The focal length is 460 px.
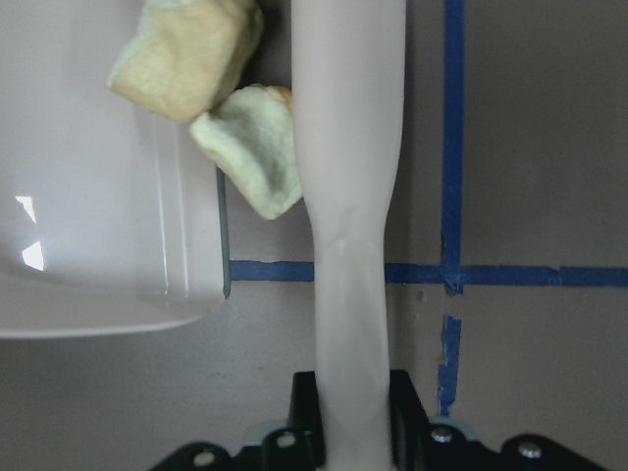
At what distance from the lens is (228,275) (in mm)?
230

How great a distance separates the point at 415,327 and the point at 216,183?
4.90 inches

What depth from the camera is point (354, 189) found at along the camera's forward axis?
0.487 ft

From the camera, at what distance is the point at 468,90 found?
0.742 feet

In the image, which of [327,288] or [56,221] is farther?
[56,221]

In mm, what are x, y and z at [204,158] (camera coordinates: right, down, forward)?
(-55, -38, 225)

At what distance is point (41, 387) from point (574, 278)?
280mm

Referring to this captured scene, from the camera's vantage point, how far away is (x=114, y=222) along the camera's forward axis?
227mm

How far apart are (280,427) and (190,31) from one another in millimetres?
154

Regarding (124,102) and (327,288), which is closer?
(327,288)

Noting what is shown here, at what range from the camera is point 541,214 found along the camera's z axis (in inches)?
9.17

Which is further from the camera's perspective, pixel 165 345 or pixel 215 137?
pixel 165 345

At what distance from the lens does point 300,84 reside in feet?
0.53

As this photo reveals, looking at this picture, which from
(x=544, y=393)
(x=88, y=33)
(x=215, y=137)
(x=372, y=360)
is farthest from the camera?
(x=544, y=393)

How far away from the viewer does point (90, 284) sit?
229 mm

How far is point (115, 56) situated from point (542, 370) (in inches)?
10.54

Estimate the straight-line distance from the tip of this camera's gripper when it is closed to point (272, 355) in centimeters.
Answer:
8.2

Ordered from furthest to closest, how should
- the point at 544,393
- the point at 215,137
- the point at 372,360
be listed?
1. the point at 544,393
2. the point at 215,137
3. the point at 372,360

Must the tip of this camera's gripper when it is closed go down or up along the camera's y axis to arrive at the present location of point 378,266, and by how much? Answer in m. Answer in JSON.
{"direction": "up", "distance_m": 0.047}

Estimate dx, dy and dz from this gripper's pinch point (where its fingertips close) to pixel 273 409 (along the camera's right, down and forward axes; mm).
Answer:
(-34, 33, 77)

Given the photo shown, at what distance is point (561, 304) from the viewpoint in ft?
0.78

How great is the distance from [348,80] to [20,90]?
169mm

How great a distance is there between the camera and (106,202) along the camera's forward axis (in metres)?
0.23

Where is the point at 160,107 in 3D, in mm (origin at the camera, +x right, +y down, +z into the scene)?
(-66, -54, 194)

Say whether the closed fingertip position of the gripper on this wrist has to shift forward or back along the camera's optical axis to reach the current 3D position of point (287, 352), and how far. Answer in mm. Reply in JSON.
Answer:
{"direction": "forward", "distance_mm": 74}

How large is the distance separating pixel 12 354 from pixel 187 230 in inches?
4.35

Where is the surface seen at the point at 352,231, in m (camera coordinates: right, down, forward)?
(0.012, -0.001, 0.147)
